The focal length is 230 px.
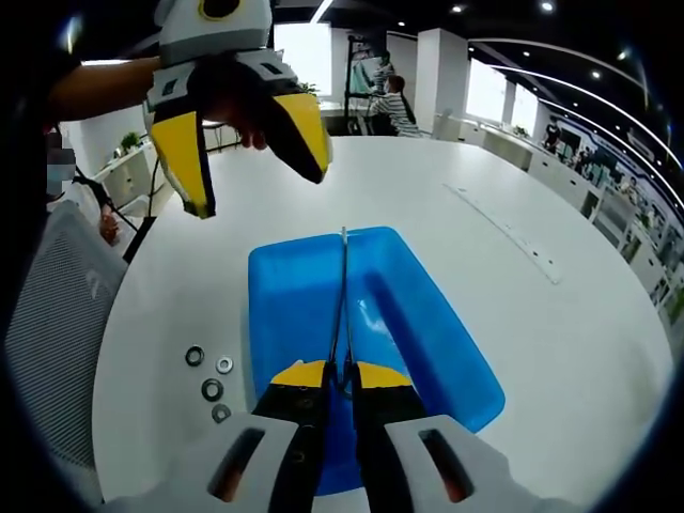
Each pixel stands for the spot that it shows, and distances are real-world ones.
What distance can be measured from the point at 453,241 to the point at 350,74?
1831mm

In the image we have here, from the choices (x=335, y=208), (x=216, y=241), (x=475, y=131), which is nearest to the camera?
(x=216, y=241)

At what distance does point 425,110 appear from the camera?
121.81 inches

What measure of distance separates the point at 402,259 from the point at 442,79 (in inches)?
172.61

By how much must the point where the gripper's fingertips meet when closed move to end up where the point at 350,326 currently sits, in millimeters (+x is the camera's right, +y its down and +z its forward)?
(1, -9, 52)

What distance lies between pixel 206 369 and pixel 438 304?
181 mm

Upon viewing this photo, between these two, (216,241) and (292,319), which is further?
(216,241)

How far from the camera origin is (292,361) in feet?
0.499

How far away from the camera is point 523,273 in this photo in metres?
0.229

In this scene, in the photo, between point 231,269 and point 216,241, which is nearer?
point 231,269

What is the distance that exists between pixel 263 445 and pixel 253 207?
0.333 m

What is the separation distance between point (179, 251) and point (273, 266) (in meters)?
0.178

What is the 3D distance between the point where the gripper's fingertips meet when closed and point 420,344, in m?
0.063

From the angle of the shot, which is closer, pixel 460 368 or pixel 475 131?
pixel 460 368

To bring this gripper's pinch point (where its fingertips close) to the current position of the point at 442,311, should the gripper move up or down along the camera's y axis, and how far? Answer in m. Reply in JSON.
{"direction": "up", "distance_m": 0.029}

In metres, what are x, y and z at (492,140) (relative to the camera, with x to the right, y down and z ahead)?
(1.899, -1.544, 2.118)

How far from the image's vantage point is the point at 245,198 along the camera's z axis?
0.350 meters

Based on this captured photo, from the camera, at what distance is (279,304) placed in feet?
0.627

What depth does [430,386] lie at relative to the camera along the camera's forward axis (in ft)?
0.447

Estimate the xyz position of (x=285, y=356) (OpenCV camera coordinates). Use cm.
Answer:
(-4.3, 7.1, 15.6)

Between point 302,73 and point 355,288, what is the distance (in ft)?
13.864

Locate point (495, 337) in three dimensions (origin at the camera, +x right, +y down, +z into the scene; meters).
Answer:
(0.141, 0.070, 0.167)

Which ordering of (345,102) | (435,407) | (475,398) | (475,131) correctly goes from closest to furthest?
1. (475,398)
2. (435,407)
3. (345,102)
4. (475,131)

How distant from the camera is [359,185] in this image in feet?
1.264

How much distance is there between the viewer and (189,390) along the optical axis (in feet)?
0.409

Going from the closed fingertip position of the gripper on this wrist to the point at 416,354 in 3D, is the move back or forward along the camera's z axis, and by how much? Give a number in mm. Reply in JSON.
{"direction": "forward", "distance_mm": 30}

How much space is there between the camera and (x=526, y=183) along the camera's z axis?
536 millimetres
